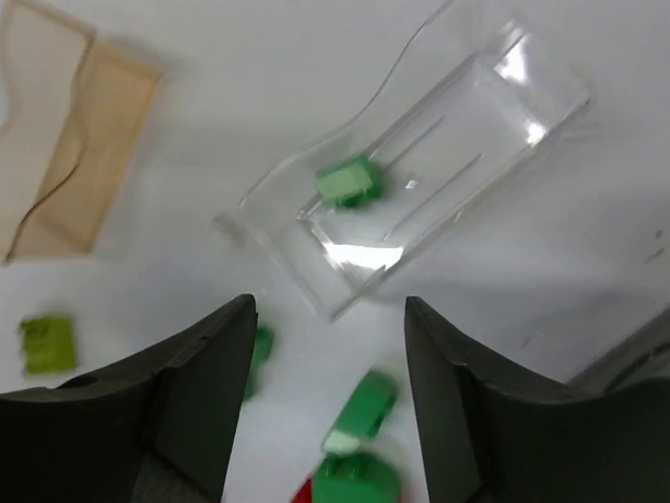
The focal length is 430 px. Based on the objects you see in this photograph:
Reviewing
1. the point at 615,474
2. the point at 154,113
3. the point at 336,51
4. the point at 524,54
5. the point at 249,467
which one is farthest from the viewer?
the point at 154,113

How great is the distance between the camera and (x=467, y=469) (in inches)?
2.78

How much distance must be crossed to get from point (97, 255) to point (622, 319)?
0.362 meters

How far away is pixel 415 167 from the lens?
262 millimetres

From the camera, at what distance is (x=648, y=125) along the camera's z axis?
22.4 centimetres

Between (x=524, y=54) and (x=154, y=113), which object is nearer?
(x=524, y=54)

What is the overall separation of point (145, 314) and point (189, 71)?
182 millimetres

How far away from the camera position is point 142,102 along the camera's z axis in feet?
1.063

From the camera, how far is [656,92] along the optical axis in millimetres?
223

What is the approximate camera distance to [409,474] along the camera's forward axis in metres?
0.265

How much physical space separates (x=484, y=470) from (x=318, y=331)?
0.224 metres

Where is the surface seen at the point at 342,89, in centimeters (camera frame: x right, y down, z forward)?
(0.5, -10.5, 27.7)

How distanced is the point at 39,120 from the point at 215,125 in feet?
0.545

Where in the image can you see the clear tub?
(423, 155)

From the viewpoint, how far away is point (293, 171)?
288 mm

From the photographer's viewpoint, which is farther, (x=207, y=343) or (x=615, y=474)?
(x=207, y=343)

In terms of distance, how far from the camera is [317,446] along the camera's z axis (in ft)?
0.929

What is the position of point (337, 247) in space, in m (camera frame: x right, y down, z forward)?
(0.002, -0.002, 0.278)
